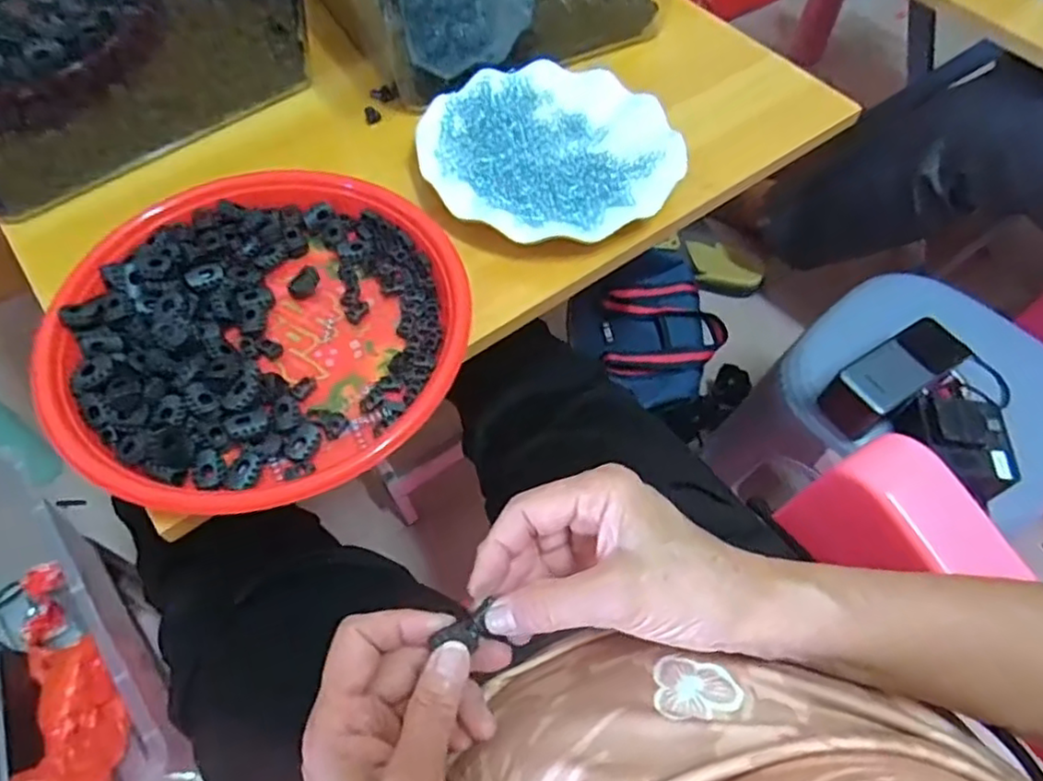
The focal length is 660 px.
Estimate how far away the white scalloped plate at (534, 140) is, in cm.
48.3
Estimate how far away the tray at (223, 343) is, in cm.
39.8
